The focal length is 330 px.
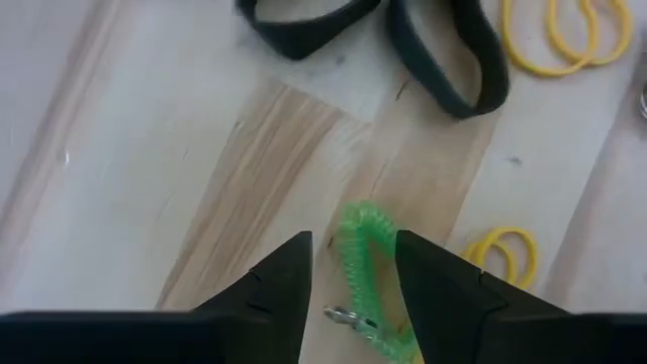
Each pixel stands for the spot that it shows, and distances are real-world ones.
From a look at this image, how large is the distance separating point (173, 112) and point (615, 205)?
0.154m

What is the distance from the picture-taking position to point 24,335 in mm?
35

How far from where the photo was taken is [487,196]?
11.2cm

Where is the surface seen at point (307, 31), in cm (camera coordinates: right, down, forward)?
(-0.5, -4.6, 9.7)

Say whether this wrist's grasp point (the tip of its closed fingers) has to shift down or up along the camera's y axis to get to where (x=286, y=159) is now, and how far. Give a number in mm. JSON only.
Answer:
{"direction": "up", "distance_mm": 27}

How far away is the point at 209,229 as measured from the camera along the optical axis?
10.4cm

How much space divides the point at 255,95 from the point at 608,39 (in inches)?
4.80

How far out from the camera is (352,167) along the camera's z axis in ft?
0.350

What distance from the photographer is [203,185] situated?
10.3cm

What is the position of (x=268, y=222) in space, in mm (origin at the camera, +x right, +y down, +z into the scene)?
(-18, 12, 105)

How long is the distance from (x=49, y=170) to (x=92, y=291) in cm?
3.9

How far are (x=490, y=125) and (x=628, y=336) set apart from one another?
0.282 feet

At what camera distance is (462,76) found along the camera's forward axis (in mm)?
108

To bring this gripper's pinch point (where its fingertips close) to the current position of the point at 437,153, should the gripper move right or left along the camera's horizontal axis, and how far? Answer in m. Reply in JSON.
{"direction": "right", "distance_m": 0.027}

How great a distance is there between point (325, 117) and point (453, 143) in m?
0.044

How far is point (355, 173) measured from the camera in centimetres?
10.7

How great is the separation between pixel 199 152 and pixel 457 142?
8.4 cm

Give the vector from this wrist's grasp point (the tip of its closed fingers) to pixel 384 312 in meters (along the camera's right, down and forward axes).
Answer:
(0.010, 0.024, 0.001)

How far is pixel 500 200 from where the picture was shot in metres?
0.112

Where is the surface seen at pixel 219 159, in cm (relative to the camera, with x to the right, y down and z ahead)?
(-3.3, -0.8, 10.3)

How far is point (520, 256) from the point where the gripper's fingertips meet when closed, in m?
0.058

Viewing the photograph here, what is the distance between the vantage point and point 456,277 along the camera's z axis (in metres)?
0.072
